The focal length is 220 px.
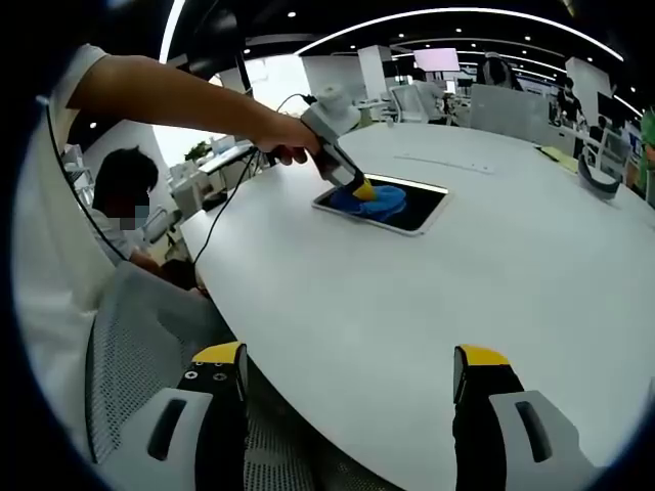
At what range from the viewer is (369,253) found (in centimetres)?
28.6

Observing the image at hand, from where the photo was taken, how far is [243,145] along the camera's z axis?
0.918 metres

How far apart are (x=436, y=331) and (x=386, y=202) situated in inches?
8.95

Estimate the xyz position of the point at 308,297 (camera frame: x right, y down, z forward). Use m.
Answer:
(-0.036, 0.058, 0.251)

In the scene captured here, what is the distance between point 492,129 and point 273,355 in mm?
1299

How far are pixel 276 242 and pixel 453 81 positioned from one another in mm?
3971

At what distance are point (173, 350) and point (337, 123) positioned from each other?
368 mm

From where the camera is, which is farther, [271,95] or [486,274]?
[271,95]

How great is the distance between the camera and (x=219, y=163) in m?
0.738

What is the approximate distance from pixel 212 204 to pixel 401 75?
13.803ft

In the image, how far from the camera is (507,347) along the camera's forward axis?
0.466 feet

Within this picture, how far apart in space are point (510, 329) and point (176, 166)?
112.83 inches

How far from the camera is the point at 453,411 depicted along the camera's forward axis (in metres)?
0.118

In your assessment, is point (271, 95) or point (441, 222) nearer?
point (441, 222)

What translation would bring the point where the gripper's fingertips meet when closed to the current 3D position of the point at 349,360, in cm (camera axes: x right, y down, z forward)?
(-0.1, 4.8, 5.3)

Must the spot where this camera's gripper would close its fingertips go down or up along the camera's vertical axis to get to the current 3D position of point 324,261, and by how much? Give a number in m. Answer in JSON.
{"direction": "up", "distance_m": 0.038}

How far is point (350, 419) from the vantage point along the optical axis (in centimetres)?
13.6

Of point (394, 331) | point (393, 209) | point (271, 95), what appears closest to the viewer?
point (394, 331)

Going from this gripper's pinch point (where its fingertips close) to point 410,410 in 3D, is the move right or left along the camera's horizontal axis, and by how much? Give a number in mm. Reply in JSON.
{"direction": "right", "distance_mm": 47}

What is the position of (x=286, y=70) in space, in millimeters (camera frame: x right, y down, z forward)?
(-1138, -3867, 3374)

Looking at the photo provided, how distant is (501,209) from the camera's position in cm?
29.4

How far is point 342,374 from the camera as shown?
0.171m

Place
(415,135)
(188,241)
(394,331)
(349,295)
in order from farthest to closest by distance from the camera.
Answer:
(415,135) → (188,241) → (349,295) → (394,331)

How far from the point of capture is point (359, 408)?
0.143m

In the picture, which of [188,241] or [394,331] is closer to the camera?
[394,331]

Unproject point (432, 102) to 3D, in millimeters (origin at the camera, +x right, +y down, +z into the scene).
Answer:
(1050, -1634, 1844)

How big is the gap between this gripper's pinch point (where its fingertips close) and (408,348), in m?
0.081
